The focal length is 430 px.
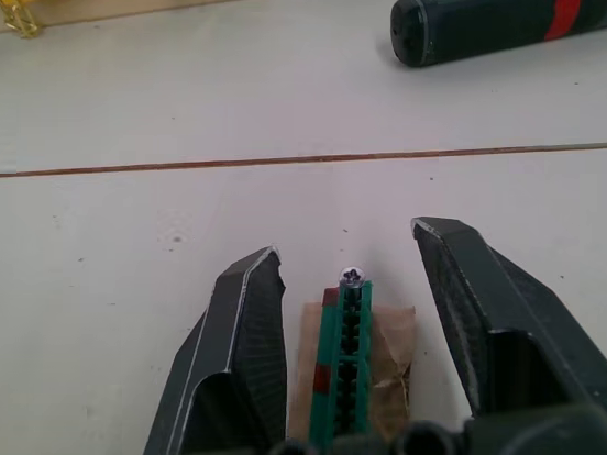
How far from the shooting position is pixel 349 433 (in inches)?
3.36

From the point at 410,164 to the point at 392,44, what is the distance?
0.264 feet

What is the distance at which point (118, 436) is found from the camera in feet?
0.35

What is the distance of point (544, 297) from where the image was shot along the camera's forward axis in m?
0.07

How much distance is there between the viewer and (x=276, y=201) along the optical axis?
0.510ft

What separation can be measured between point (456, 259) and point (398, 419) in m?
0.05

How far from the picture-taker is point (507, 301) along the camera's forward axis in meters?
0.07

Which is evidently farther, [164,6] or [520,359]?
[164,6]

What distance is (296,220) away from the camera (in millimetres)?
148

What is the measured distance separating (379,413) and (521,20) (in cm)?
18.6

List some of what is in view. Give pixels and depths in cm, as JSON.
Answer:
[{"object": "green screw strip", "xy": [344, 356], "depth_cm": 9.9}]

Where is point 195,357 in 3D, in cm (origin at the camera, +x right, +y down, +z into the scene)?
(-1.7, 2.0, 6.6)

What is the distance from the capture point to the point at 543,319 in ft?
0.20

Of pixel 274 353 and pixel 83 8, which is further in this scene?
pixel 83 8

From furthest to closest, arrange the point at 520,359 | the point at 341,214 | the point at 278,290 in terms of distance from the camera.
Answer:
the point at 341,214
the point at 278,290
the point at 520,359

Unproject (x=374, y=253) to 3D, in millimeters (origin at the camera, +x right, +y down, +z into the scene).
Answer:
(23, 9, 136)

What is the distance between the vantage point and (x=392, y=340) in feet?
0.36

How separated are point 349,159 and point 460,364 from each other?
111 millimetres
